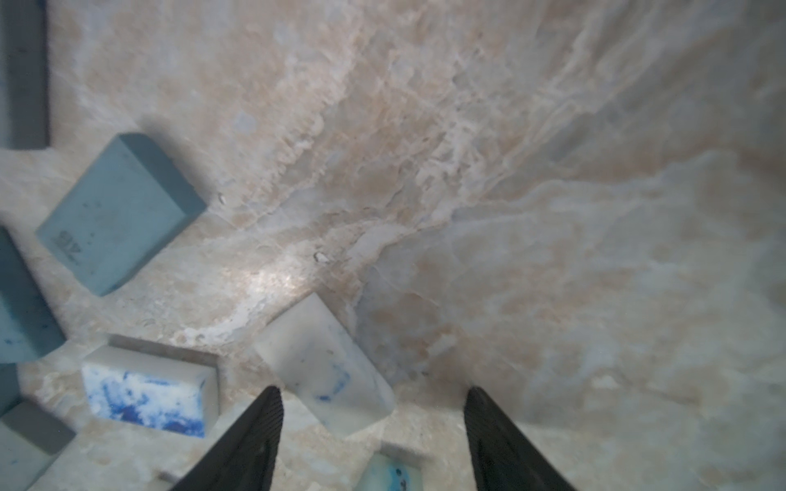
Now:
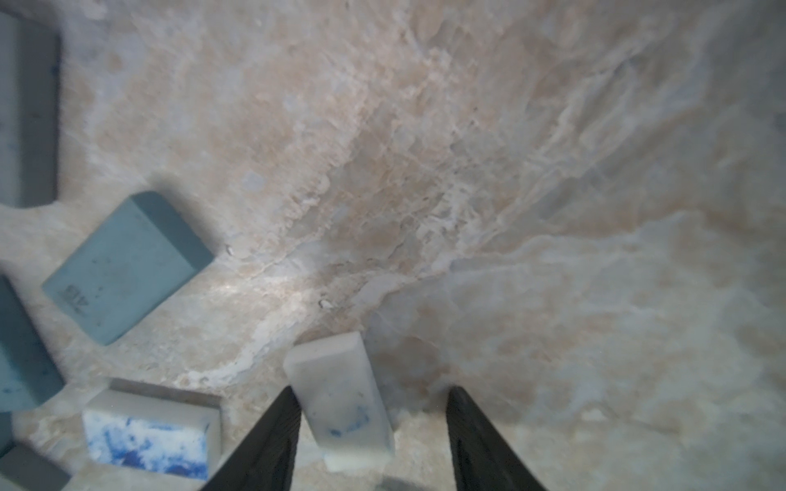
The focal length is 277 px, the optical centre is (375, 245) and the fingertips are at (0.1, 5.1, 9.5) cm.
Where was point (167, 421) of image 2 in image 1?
[163, 376]
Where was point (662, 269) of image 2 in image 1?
[687, 218]
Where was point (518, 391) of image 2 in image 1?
[523, 355]
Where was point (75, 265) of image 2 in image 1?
[66, 209]
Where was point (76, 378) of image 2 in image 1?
[77, 334]
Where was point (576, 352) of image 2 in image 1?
[587, 312]
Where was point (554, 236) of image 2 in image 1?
[565, 181]
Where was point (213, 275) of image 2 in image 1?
[206, 225]
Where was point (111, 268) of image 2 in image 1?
[101, 212]
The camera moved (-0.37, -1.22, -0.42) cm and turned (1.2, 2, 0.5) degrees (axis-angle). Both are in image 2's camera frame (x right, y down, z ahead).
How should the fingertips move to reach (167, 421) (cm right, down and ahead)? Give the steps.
Same point in image 1: (163, 376)
Lens distortion: small, but non-square pixels can throw off triangulation
Depth ≈ 9.5 cm
Right of the camera ≈ -7.2 cm
Down from the camera ≈ 5.7 cm
From the fingertips = (right, down, depth) - fingertips = (-7.2, 5.7, 9.5) - (0.1, 5.1, 9.5) = (-7.3, 0.6, 0.0) cm
Is that point where the fingertips would close? no
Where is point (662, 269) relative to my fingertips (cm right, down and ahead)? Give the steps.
Same point in image 1: (687, 218)
Lens distortion: small
Corrected for the turn = (687, 218) rotated by (-1.2, -2, -0.5) degrees = (665, 222)
Parallax in y = 222 - 269 = -47 px
Pixels from centre = 222 - 245 = -23 px
Depth = (focal length × move down - pixels from centre × move ahead) / parallax = (277 × (-1.22) - (-23) × (-0.42)) / (-47) = (-337.94 - 9.66) / (-47) = -347.6 / (-47) = 7.4 cm
Right of the camera = (x - centre x) × depth / focal length = (662 - 375) × 7.4 / 277 = 7.7 cm
Down from the camera = (y - centre y) × depth / focal length = (269 - 245) × 7.4 / 277 = 0.6 cm
From the fingertips = (right, down, depth) - fingertips = (7.7, 0.6, 7.4) - (0.1, 5.1, 9.5) = (7.6, -4.5, -2.1) cm
Is that point where the fingertips would close? no
